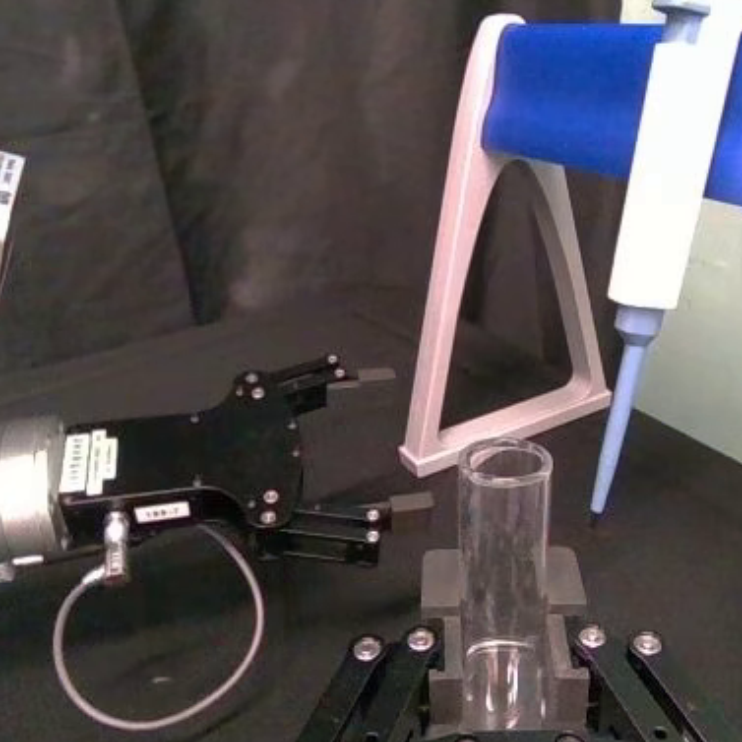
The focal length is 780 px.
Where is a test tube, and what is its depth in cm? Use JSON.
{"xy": [508, 680], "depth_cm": 14.3}
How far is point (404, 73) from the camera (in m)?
0.768
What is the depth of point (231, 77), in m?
0.704
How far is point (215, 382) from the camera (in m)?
0.649
